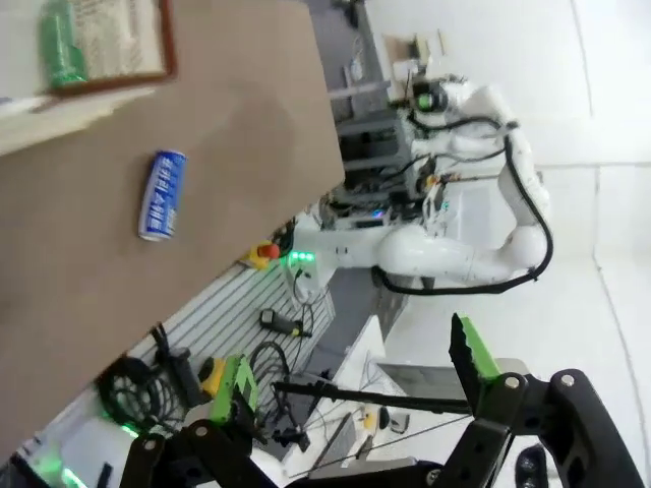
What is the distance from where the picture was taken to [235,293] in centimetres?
90.8

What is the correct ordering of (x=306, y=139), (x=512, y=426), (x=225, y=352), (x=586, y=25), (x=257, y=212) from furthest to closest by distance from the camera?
(x=586, y=25) > (x=306, y=139) > (x=225, y=352) > (x=257, y=212) > (x=512, y=426)

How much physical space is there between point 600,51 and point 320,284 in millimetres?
4019

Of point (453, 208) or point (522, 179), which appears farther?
point (453, 208)

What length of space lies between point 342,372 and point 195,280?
75.7 cm

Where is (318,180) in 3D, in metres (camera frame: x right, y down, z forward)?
(-0.022, -0.194, 1.012)

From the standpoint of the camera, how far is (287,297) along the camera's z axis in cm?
110.8

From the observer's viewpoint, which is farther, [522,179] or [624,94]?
[624,94]

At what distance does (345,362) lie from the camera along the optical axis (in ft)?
4.064

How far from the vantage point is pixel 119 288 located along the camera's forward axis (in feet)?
1.566

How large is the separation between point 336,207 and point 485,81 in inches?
90.85

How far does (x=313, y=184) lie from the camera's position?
989mm

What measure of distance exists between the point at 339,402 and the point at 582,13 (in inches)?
169.37

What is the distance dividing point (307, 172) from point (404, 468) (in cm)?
92.2

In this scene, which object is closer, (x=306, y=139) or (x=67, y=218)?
(x=67, y=218)

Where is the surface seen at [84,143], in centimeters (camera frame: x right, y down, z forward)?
(-33.2, -14.6, 41.6)

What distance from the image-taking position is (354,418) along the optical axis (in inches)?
50.05

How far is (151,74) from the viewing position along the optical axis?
290 millimetres

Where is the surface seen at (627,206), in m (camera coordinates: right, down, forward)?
(3.466, -0.499, 3.230)

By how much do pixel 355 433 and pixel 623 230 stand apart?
4083 millimetres

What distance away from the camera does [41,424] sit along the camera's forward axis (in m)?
0.339

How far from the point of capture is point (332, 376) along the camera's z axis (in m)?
1.205

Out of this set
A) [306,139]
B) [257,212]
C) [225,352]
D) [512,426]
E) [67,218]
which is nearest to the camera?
[512,426]
